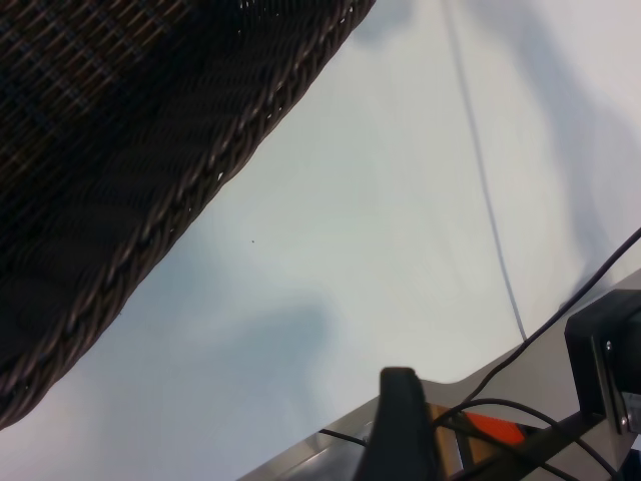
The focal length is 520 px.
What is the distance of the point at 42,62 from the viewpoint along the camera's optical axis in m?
0.22

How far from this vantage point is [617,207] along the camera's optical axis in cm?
47.6

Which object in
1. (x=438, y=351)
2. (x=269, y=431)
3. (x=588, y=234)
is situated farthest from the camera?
(x=588, y=234)

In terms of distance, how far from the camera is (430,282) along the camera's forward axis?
34.8 cm

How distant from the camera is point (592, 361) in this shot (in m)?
0.37

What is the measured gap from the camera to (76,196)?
222 millimetres

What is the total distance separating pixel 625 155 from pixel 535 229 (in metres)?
0.15

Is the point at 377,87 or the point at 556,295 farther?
the point at 556,295

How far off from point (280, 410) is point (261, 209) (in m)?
0.11

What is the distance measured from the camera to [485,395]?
0.38m

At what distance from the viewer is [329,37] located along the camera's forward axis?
204 mm

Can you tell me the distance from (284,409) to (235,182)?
0.13 m

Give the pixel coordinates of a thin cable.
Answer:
(481,170)

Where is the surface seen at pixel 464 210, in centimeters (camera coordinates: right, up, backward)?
(9.6, 1.1, -36.6)

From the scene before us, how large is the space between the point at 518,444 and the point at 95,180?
13.52 inches

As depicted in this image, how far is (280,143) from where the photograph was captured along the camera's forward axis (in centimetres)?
28.7

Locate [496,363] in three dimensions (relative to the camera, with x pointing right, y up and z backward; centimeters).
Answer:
(12.3, -9.9, -38.0)
